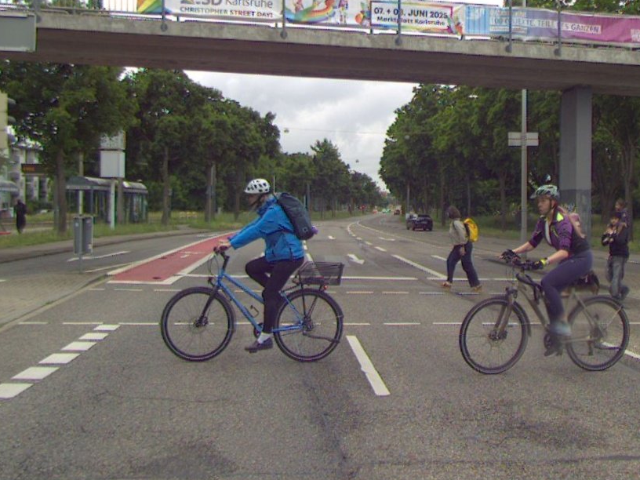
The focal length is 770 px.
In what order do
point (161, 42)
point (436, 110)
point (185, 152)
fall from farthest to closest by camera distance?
point (436, 110) → point (185, 152) → point (161, 42)

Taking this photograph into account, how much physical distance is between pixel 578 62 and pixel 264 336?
617 inches

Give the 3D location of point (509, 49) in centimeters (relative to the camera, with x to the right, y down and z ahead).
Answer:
(482, -463, 1916)

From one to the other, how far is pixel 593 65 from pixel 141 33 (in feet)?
38.9

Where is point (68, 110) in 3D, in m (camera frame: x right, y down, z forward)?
(-10.27, -5.16, 32.24)

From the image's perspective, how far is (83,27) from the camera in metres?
18.4

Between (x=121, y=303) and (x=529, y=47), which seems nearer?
(x=121, y=303)

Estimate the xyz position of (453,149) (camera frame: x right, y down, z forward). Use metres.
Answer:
(12.13, -7.83, 68.75)

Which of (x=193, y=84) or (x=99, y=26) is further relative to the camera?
(x=193, y=84)

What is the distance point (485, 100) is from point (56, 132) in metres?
25.9

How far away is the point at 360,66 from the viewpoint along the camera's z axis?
20.2m

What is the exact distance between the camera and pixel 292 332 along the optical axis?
7751 mm

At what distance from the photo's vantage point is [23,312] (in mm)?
10474

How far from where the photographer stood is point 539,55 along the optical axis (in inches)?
775

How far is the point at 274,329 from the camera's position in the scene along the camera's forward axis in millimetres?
7596

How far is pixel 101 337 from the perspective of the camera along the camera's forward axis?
8.71 m

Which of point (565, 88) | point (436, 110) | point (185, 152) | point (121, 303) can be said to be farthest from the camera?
point (436, 110)

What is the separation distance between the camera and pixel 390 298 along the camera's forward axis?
12.6 metres

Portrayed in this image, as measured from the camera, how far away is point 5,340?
842 centimetres

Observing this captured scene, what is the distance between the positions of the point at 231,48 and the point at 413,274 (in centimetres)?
735

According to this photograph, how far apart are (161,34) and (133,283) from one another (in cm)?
725

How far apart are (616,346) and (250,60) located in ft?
46.6

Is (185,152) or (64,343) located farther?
(185,152)
